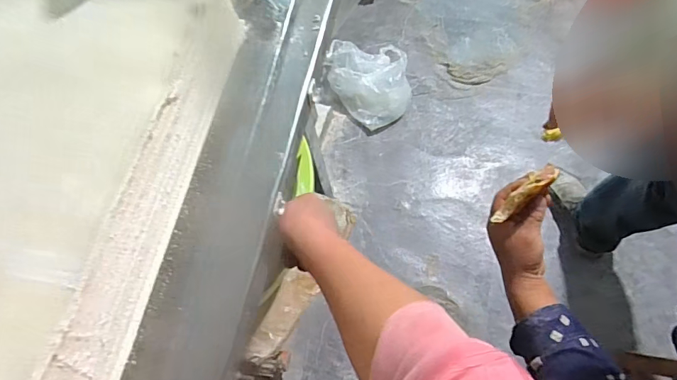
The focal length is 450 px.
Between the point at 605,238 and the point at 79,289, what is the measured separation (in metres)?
1.15

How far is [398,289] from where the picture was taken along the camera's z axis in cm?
33.4

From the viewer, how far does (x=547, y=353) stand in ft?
1.86

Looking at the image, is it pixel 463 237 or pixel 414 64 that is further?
pixel 414 64

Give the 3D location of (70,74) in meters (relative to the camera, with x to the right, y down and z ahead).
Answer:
(-0.226, -0.097, 0.380)

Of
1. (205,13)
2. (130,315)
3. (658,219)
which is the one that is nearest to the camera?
(130,315)

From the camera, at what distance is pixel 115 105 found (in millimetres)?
365

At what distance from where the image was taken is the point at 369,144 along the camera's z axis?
1.37m

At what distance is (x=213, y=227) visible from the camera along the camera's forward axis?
410mm

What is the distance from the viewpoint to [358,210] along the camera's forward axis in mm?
1266

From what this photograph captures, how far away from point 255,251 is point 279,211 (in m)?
0.05

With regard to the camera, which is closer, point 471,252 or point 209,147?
point 209,147

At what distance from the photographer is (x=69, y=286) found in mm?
302

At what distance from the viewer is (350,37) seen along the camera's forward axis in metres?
1.52

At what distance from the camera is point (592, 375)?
54.4 cm

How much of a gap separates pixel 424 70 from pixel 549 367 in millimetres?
1075

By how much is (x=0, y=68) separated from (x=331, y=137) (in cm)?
102.8

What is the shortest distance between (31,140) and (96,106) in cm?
5.7

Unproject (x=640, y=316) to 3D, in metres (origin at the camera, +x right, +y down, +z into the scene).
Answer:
(0.766, 0.321, 1.141)

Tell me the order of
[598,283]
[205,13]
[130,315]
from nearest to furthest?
[130,315], [205,13], [598,283]

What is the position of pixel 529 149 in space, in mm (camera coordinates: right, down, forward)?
(565, -121, 1335)

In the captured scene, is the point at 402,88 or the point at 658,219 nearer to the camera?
the point at 658,219

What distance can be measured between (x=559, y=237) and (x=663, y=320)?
0.975 ft
